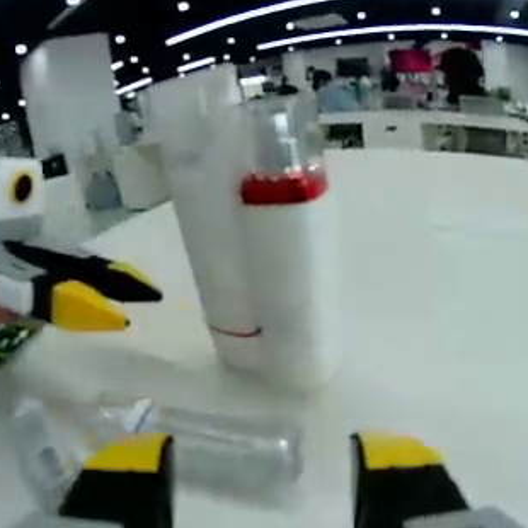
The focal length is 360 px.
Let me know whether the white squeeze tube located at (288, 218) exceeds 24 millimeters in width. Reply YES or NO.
YES.

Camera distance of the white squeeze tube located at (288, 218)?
Estimated at 16.2 centimeters.

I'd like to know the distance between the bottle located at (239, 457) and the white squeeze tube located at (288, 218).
Approximately 11.5 centimeters.

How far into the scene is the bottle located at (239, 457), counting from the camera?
Roughly 15.4 centimeters.

